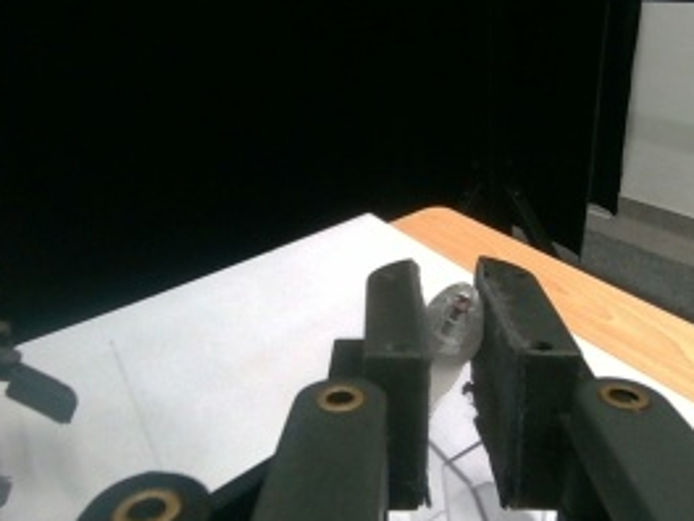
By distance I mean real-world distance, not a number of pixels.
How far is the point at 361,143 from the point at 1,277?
0.684 meters

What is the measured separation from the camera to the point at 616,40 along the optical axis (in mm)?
1625

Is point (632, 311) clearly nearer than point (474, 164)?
Yes

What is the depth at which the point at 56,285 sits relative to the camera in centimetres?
95.0

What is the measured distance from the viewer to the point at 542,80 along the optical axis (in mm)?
1304

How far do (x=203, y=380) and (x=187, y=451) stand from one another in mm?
71

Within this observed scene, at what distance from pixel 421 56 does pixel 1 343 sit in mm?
1060

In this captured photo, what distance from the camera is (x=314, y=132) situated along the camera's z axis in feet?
3.702

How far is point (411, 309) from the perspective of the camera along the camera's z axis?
0.088 m

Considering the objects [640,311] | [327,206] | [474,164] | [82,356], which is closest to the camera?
[640,311]

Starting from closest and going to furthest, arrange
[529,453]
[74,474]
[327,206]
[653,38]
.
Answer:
[529,453], [74,474], [327,206], [653,38]

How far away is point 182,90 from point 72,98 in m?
0.164

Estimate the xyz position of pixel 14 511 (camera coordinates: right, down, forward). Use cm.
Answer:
(-20.5, 15.6, 36.6)

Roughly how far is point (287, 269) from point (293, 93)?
59.4cm

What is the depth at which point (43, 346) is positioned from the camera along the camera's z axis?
524mm

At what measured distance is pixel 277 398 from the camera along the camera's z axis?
0.416m

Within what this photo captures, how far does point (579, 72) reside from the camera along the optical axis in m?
1.208

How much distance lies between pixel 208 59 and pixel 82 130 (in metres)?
0.228

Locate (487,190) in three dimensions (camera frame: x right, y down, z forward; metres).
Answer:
(0.375, -0.185, 1.496)

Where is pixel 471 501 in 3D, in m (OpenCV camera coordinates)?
(0.047, 0.090, 0.207)

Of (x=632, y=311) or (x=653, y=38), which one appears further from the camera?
(x=653, y=38)

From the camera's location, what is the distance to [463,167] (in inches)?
56.45

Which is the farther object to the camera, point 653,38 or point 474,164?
point 653,38
